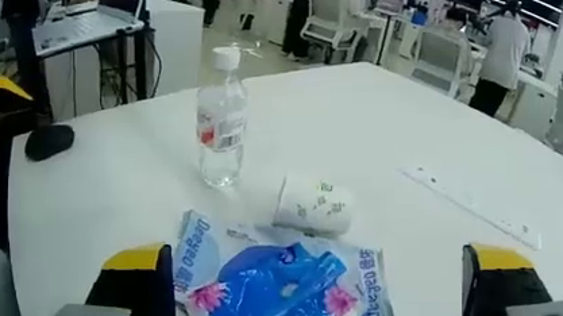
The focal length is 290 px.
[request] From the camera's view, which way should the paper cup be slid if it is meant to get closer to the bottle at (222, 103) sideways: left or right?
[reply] left
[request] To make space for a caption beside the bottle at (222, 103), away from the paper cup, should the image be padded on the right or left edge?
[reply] left
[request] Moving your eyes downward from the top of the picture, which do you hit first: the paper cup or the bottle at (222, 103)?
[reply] the bottle
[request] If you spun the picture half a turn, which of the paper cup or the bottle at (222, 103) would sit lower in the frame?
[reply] the bottle
